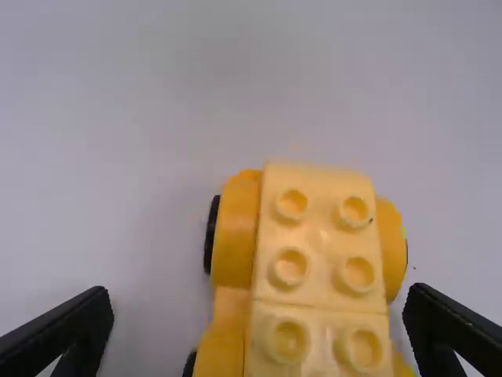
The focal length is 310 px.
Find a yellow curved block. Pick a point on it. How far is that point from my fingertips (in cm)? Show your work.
Where the fingertips would meet: at (259, 302), depth: about 9.5 cm
Yellow curved block: at (234, 243), depth: about 8.3 cm
Ahead = object depth - fingertip depth = 8.3 - 9.5 = -1.2 cm
Right of the fingertips: about -0.7 cm
Down from the fingertips: about -2.0 cm
Total distance = sqrt(ahead^2 + right^2 + down^2) = sqrt((-1.2)^2 + (-0.7)^2 + (-2.0)^2) = 2.4 cm
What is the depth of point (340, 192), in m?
0.08
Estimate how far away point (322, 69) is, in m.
0.17
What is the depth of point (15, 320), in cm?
9.6
